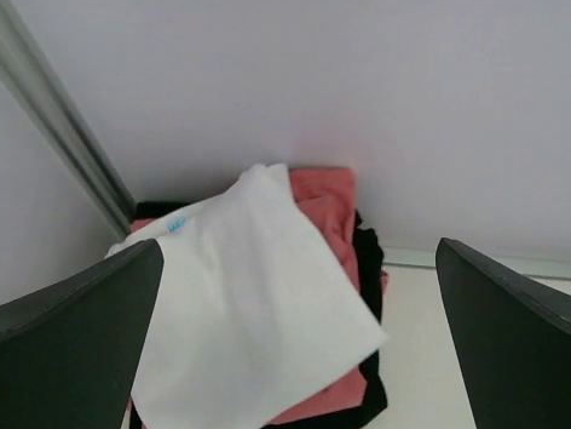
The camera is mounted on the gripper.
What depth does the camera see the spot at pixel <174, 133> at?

47.5 cm.

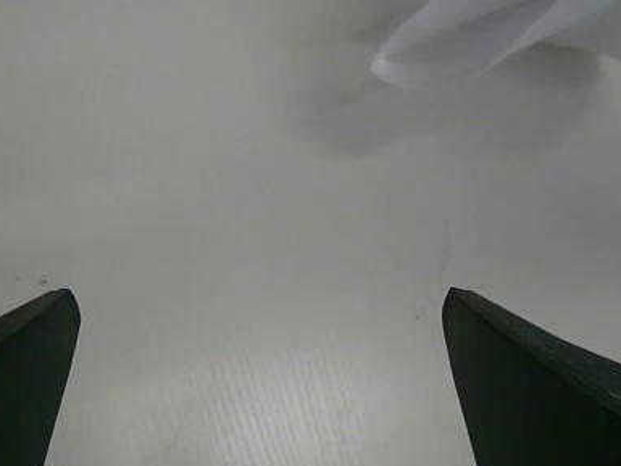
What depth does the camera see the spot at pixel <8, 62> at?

34.7 cm.

